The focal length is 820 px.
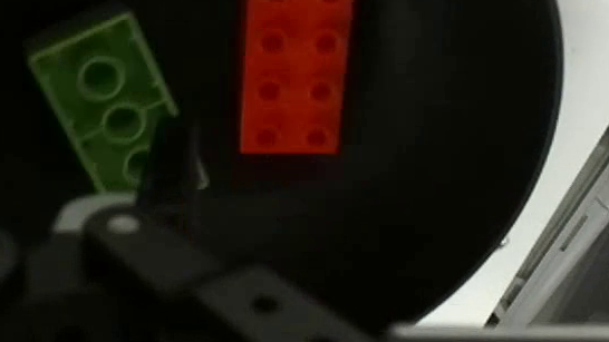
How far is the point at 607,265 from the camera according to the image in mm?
1090

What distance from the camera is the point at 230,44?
0.850 feet

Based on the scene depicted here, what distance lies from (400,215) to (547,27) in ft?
0.273

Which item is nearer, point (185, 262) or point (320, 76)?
point (185, 262)

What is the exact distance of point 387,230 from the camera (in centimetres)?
27.1

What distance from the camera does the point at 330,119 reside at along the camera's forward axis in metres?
0.262

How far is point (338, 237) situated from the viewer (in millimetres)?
276

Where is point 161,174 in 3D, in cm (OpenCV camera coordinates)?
(-2.3, 0.0, 13.1)

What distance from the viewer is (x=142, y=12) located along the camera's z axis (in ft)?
0.814

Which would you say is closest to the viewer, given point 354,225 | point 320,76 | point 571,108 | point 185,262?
point 185,262

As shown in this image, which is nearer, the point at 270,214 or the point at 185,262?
the point at 185,262

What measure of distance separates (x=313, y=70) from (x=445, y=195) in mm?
58

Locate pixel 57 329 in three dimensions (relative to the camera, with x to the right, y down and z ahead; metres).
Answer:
(-0.034, 0.022, 0.113)

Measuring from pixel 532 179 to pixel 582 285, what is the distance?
0.915m

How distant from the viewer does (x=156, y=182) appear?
129 mm

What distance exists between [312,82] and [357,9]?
0.029 m

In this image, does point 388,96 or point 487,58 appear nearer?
point 487,58

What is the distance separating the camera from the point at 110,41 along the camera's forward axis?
221 millimetres

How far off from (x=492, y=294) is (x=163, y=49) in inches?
6.95

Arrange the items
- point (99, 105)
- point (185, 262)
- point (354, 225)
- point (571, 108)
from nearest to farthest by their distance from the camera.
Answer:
point (185, 262)
point (99, 105)
point (354, 225)
point (571, 108)

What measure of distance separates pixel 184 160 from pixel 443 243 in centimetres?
14.1

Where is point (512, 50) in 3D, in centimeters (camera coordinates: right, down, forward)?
(5.8, -3.4, 23.0)

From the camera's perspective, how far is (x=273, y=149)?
263 millimetres
